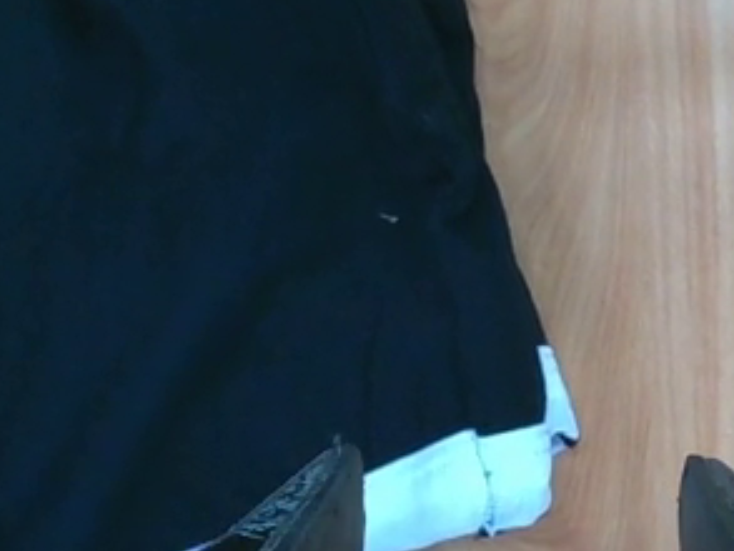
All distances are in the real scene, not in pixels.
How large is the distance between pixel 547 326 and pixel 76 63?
0.119 m

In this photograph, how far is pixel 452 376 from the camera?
0.214m

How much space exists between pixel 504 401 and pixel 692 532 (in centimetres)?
8.1

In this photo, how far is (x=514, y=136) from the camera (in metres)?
0.233

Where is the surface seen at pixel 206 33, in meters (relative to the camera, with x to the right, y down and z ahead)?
(-0.033, -0.051, 0.243)

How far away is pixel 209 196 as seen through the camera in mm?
242

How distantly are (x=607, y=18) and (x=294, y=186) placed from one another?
0.244 feet

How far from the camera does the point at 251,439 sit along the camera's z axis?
9.47 inches

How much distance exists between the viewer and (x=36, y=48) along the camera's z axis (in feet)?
0.844

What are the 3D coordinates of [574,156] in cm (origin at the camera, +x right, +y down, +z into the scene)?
(4.4, -2.5, 22.8)

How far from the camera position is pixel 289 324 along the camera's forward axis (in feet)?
0.776

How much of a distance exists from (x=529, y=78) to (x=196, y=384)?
0.322 feet

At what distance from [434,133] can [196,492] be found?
9.6 centimetres

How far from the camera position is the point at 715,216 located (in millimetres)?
215

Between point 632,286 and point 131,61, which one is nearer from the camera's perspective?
point 632,286

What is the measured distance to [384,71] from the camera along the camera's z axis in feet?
0.740

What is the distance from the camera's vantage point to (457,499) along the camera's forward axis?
0.210m

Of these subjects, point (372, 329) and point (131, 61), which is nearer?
point (372, 329)

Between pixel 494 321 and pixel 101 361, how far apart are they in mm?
94

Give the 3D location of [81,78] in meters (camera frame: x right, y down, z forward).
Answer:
(-0.061, -0.043, 0.253)
